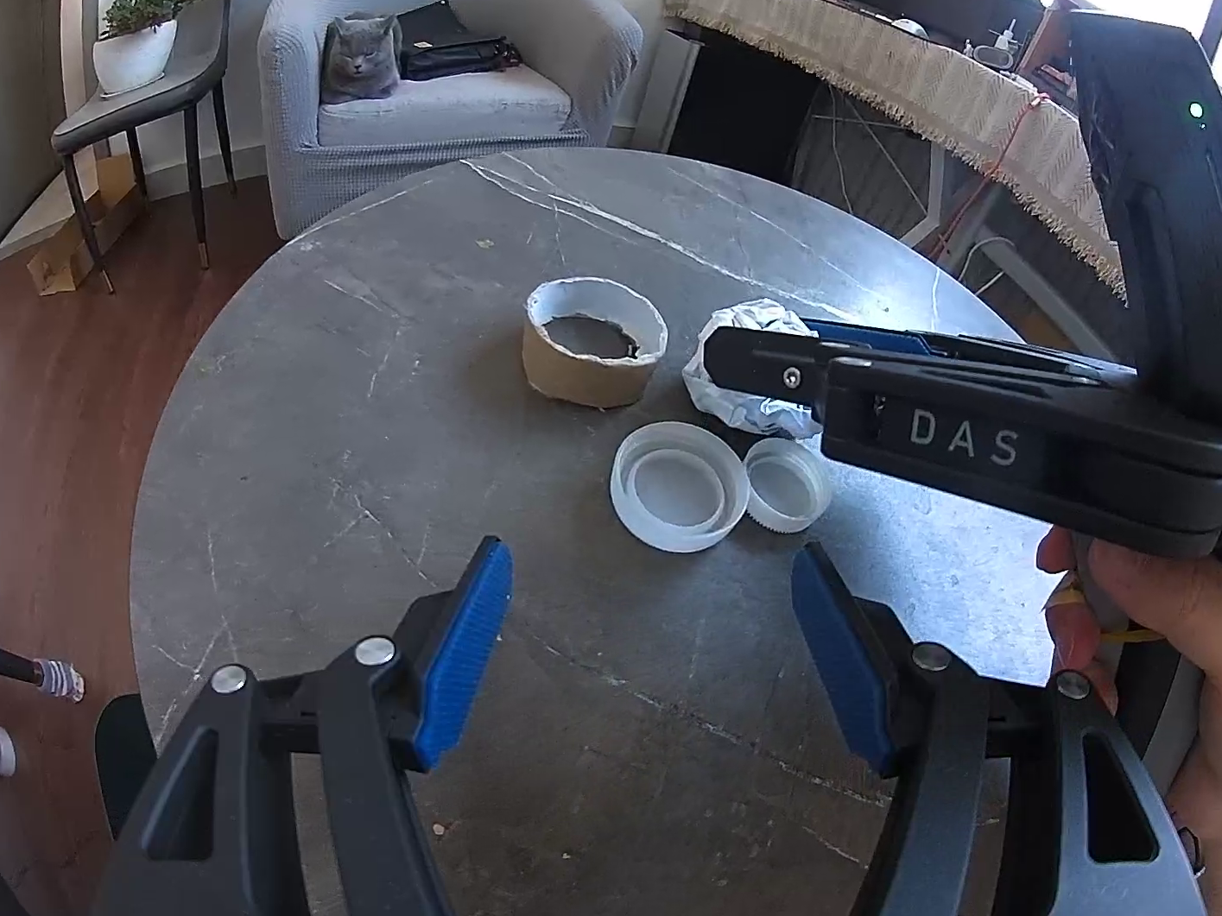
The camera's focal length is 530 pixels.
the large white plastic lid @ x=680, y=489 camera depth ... 15.8 cm
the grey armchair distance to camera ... 83.9 cm
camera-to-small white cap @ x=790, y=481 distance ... 17.5 cm
